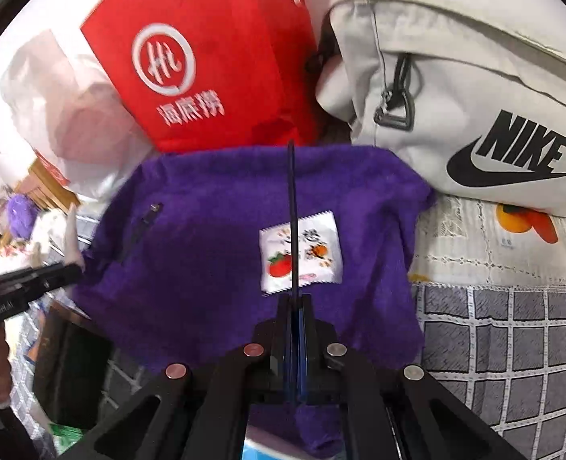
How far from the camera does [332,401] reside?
0.063 metres

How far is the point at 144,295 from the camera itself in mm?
212

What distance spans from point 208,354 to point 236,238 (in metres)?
0.105

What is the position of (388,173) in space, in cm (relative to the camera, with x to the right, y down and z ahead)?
(8.2, -4.4, 17.7)

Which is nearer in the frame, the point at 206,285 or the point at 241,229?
the point at 206,285

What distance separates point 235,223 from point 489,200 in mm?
243

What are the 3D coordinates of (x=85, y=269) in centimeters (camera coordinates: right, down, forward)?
(-24.6, 4.6, 23.2)

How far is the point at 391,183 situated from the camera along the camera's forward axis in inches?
6.71

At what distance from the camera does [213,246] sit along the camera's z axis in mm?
224

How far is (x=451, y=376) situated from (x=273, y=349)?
0.405 ft

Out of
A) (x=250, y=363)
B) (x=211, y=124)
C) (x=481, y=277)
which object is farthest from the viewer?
(x=211, y=124)

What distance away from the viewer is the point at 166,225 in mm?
261

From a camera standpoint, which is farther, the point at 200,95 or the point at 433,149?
the point at 200,95

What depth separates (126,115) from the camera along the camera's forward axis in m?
0.297

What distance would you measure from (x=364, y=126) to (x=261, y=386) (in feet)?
0.668

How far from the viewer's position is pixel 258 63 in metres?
0.171

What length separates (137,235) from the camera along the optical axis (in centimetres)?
26.7
